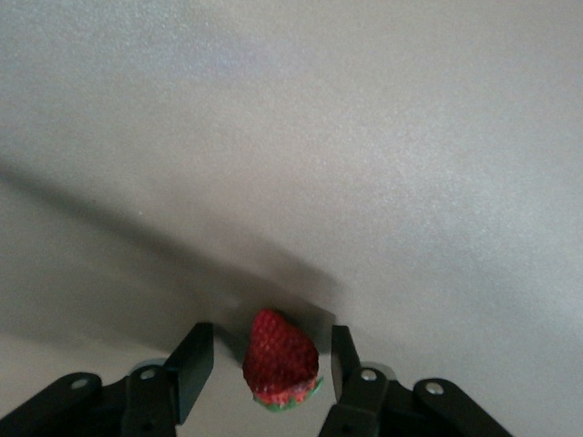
[INFO] the small red strawberry breadth: 30 mm.
